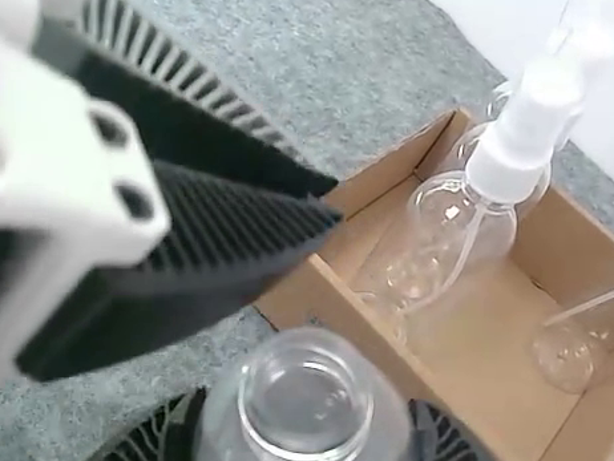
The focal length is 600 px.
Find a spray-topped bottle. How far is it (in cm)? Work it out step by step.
Position in the image: (455, 231)
Opposite edges: (450, 171), (515, 231)
Span in pixels = √((515 - 450)² + (231 - 171)²) = 88 px
Actual span ≈ 3.7 cm
Distance = focal length × actual span / span in pixels = 600 × 3.7 / 88 = 25.2 cm
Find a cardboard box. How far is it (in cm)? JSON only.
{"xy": [557, 441], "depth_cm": 31.5}
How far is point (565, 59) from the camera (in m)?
0.223
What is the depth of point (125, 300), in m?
0.076
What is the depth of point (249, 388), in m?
0.117
